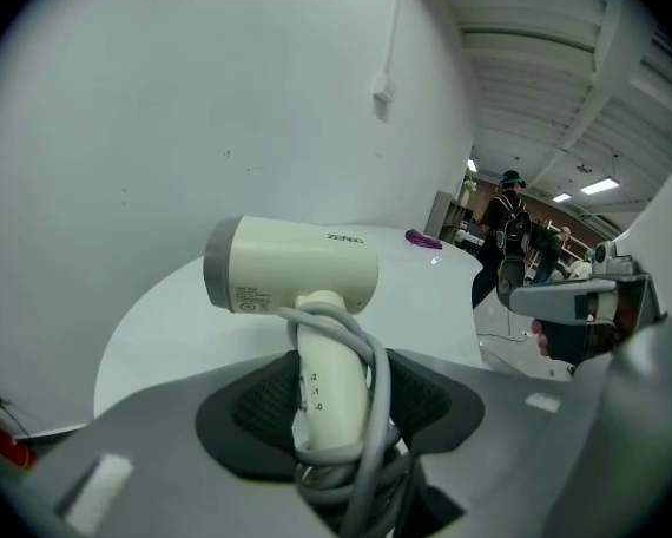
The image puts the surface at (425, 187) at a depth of 115 cm.
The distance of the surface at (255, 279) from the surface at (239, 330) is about 16 cm.
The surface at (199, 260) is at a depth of 33 cm.
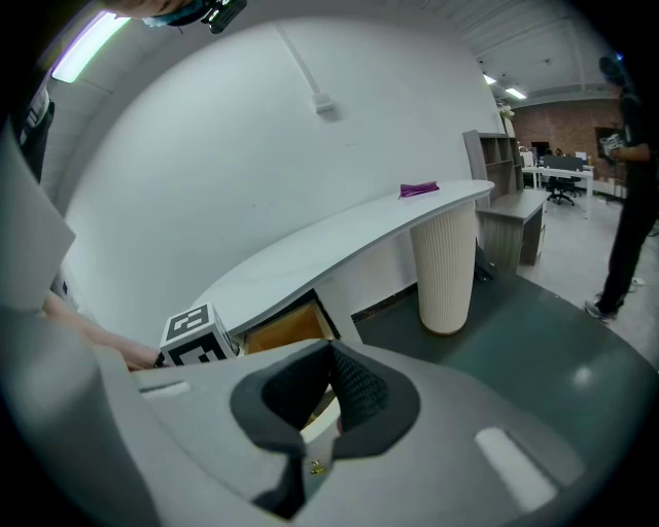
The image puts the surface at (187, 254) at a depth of 74 cm.
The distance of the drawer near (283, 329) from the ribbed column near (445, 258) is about 65 cm.
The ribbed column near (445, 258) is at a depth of 54 cm.
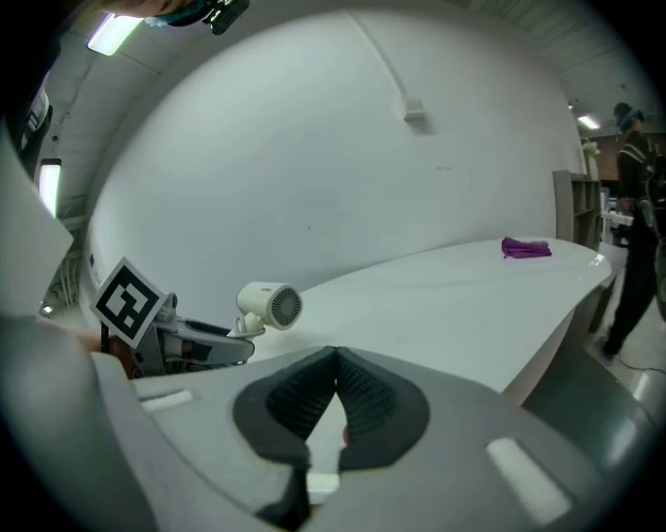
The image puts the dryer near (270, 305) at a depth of 22 cm.
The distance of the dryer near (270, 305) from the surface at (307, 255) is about 46 cm.
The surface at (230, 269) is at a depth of 72 cm.
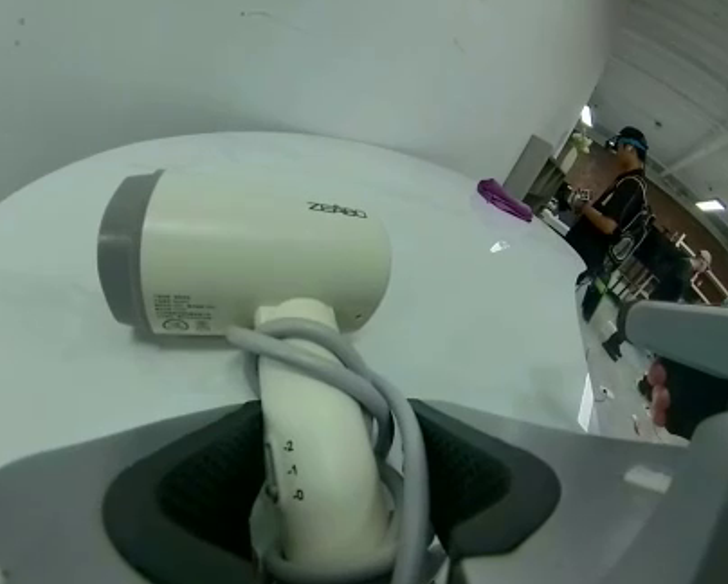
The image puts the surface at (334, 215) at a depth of 11 cm.
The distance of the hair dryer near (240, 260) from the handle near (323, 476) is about 8 cm.
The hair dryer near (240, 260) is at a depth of 9 cm.
